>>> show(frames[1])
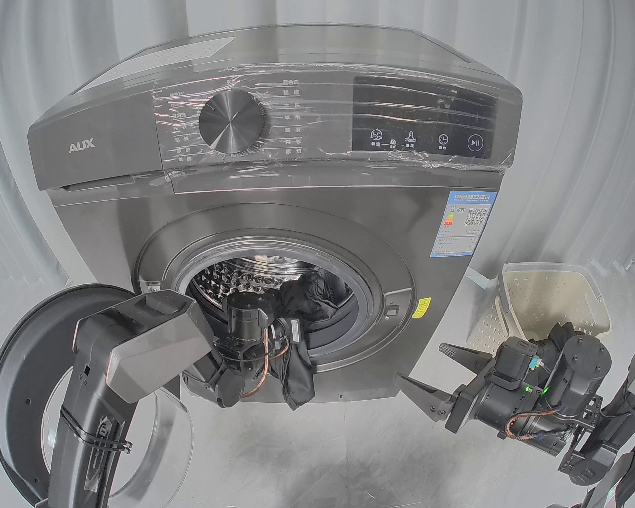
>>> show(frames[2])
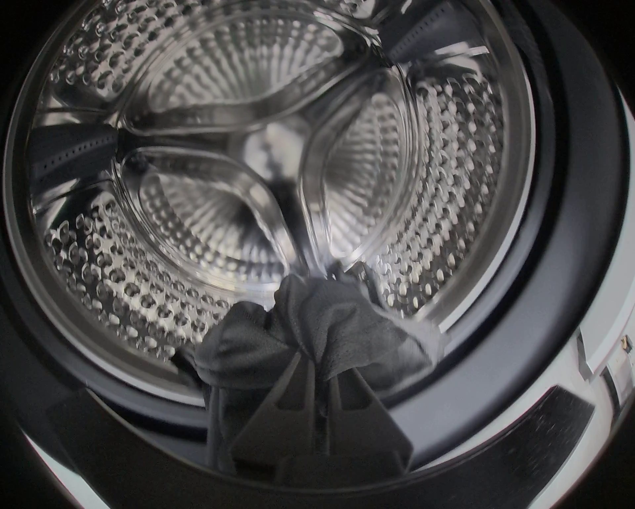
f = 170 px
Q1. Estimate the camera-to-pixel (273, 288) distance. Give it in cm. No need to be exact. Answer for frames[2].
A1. I'd say 31 centimetres.

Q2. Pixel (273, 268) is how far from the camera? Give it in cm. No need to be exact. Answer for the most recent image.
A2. Close to 31 centimetres.

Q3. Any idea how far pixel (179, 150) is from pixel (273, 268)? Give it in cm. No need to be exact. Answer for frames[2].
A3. That's roughly 24 centimetres.

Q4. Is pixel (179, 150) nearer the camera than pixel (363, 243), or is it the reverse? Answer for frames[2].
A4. Pixel (179, 150) is closer.

